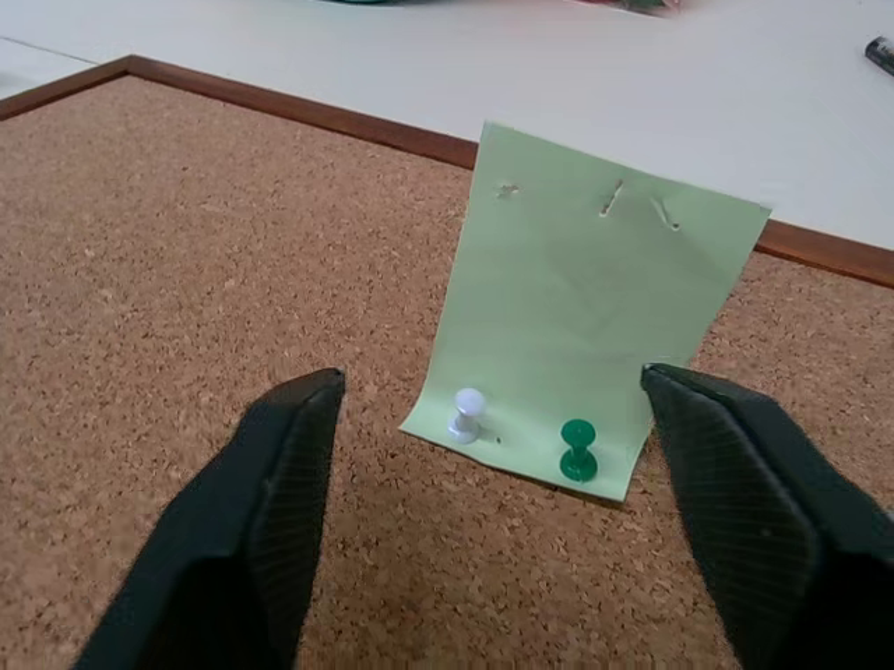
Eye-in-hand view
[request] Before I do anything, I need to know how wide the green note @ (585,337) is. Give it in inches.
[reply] 2.1 in
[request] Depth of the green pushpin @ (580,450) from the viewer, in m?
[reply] 0.113 m
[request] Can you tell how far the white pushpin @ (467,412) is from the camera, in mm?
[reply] 117 mm
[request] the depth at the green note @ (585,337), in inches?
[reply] 4.5 in
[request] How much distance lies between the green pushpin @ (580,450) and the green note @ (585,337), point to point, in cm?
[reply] 2.4 cm
